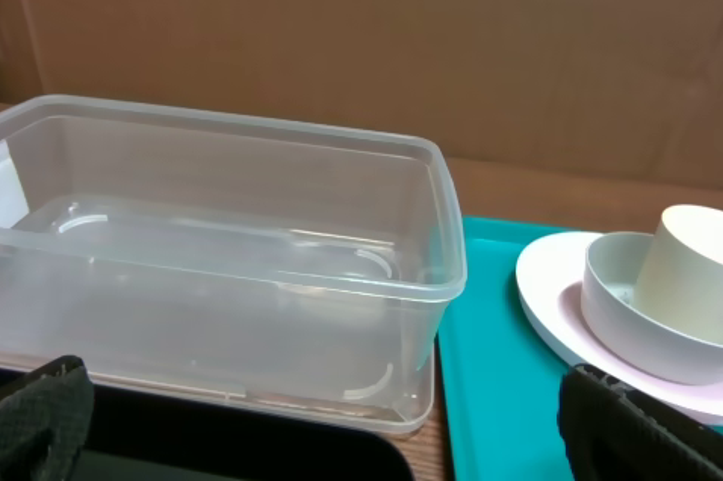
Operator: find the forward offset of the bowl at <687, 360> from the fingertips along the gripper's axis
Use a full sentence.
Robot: Only counting the approach direction, the bowl at <687, 360> is forward of the fingertip plane by 15 cm.
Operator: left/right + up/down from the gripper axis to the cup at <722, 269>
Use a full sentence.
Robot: To center the cup at <722, 269> on the tool axis, the gripper moves 22 cm right and 8 cm down.
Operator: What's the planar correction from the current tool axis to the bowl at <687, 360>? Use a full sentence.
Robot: To center the bowl at <687, 360> on the tool axis, the gripper moves 22 cm right and 14 cm down.
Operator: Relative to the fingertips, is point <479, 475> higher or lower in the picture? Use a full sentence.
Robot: Point <479, 475> is lower in the picture.
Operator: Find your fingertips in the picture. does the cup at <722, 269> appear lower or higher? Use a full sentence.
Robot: The cup at <722, 269> is higher in the picture.
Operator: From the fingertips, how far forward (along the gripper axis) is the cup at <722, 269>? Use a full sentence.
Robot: The axial distance from the jaws to the cup at <722, 269> is 16 cm.
